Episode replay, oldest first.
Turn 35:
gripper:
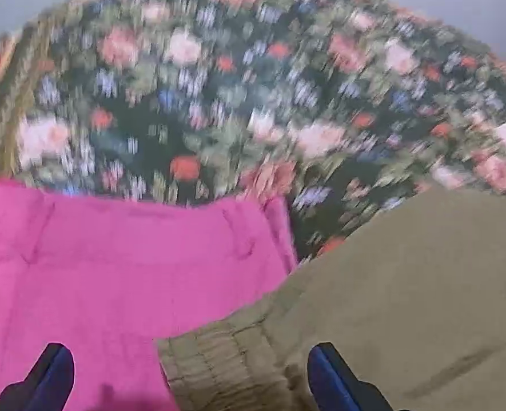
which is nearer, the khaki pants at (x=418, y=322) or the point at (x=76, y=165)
khaki pants at (x=418, y=322)
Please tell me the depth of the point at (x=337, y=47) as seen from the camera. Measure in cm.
39.5
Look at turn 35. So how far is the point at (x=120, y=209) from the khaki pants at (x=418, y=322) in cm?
21.5
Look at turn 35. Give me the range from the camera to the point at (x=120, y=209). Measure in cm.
25.3
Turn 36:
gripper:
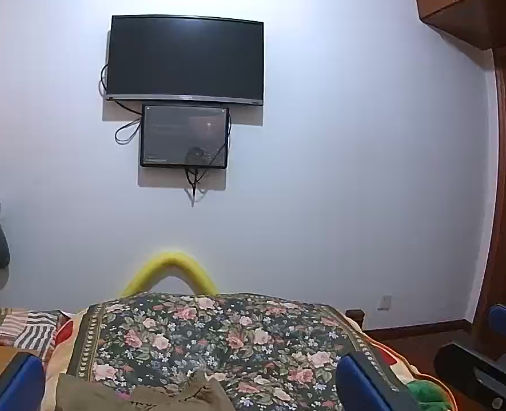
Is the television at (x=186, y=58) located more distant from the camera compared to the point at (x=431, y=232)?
no
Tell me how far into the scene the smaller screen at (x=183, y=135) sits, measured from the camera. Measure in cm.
156.3
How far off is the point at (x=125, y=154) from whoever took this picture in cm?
158.9
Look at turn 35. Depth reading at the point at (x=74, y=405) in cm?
16.4
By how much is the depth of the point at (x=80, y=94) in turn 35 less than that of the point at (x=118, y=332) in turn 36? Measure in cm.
50.3
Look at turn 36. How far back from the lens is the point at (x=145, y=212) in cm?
163.8
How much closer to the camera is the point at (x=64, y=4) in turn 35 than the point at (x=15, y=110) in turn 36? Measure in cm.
103.4
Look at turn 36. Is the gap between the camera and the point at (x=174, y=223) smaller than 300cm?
yes
